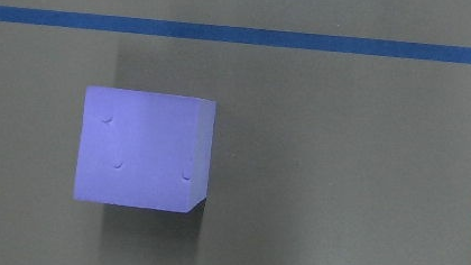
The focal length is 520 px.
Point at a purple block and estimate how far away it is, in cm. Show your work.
Location: (145, 147)
Edge pixels: (138, 207), (152, 93)
Apparent span = √((152 − 138)² + (207 − 93)²) = 115 px
True span ≈ 5.9 cm
Distance from the camera = focal length × true span / apparent span = 520 × 5.9 / 115 = 26.7 cm
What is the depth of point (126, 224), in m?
0.329
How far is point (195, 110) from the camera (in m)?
0.269
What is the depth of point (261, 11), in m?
0.329
